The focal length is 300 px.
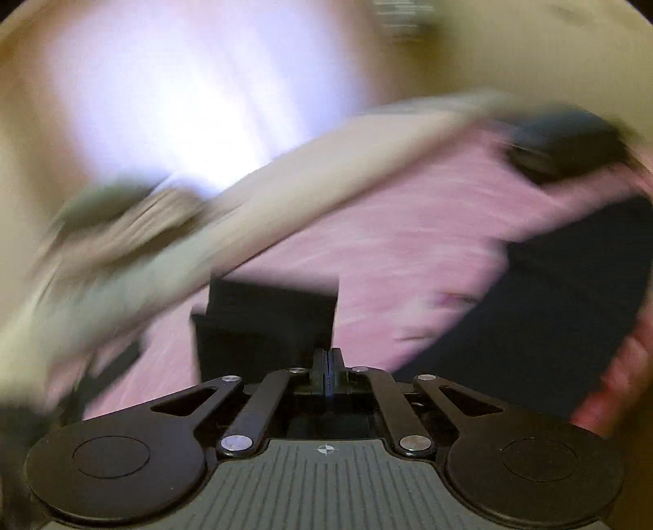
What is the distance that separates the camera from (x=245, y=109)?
1.62m

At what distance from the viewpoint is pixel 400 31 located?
1.51 metres

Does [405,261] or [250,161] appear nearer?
[405,261]

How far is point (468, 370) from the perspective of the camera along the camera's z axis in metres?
0.32

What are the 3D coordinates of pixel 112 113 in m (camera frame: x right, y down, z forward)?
(-1.243, -0.988, 1.301)

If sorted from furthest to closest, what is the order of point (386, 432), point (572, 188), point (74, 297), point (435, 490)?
point (74, 297) → point (572, 188) → point (386, 432) → point (435, 490)

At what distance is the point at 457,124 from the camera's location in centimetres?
81.0

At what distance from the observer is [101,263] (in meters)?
0.78

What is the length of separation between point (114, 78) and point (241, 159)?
3.313 feet

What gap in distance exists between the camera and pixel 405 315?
0.45m

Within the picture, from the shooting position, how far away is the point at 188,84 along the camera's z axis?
1.42m

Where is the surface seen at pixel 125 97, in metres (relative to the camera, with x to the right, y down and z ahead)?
(-1.156, -1.073, 1.288)

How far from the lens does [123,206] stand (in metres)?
0.83

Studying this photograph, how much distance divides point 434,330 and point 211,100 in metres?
1.79

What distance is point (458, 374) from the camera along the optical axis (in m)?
0.33

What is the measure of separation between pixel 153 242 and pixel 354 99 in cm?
163.2

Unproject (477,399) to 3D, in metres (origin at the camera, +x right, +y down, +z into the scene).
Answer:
(0.042, 0.033, 0.071)

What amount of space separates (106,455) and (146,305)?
0.85 meters

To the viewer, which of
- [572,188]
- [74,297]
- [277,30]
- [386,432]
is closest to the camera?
[386,432]

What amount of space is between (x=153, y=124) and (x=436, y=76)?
1.95 meters

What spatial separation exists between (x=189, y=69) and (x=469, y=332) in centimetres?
190.7

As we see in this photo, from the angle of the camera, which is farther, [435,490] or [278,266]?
[278,266]
